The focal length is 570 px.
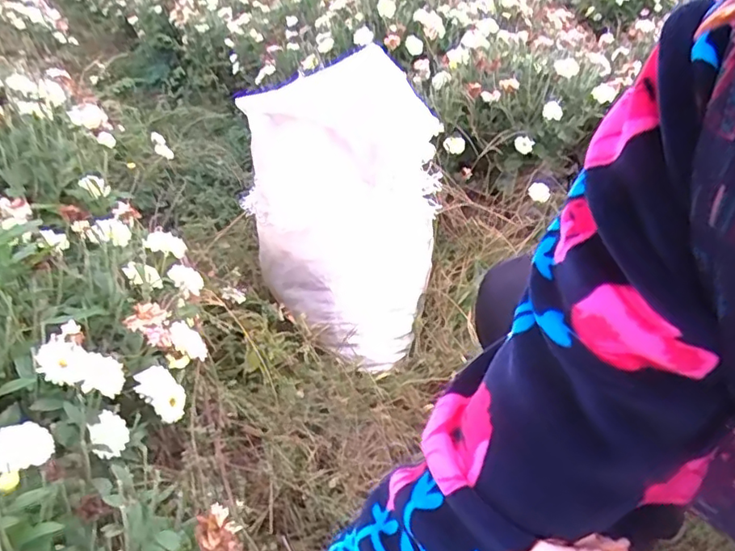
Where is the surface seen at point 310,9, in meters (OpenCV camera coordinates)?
(-0.171, -0.801, 1.721)

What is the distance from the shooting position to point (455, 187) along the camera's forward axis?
3.049 feet

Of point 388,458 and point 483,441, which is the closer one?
point 483,441

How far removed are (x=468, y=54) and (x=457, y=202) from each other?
31.6 centimetres

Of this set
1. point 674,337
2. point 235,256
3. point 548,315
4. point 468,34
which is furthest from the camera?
point 468,34

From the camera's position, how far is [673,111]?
0.177m

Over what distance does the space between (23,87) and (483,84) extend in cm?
72.1

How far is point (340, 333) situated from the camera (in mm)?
910

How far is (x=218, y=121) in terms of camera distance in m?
1.616

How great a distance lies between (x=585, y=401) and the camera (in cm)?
19.8

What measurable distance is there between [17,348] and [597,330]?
500 mm

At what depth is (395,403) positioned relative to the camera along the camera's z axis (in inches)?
30.34

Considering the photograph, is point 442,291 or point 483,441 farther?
point 442,291

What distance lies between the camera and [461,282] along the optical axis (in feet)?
3.221

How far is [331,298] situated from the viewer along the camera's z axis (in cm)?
88.9

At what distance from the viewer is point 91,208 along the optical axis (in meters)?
0.790

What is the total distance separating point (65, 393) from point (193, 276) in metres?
0.206

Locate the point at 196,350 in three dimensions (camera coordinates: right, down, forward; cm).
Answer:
(-19.0, 8.3, 63.5)

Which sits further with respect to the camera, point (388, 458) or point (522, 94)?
point (522, 94)

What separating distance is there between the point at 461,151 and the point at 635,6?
163.6 cm

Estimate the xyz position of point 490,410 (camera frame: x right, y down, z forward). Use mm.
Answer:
(47, 52, 220)

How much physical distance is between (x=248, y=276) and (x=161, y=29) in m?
1.596

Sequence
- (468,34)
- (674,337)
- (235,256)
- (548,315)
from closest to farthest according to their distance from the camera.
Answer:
(674,337) < (548,315) < (235,256) < (468,34)
